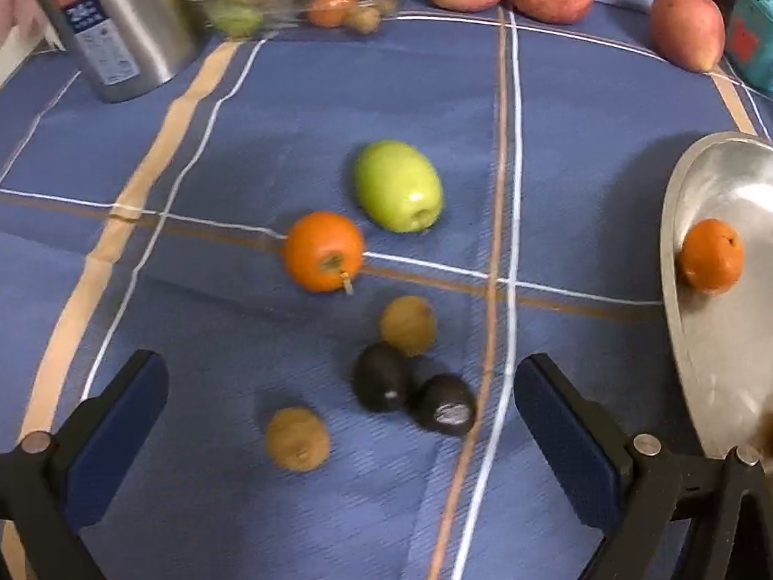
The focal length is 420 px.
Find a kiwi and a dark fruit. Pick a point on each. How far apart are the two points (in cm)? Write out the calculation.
Kiwi: at (297, 438), depth ≈ 14.6 cm
Dark fruit: at (381, 374), depth ≈ 15.2 cm
Offset across the image ≈ 4.0 cm
Depth offset = 15.2 − 14.6 = 0.6 cm
Total distance = √(offset across the image² + depth offset²) = √(4.0² + 0.6²) = 4.0 cm
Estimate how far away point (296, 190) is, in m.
0.231
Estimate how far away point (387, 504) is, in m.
0.142
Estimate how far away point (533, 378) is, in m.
0.094
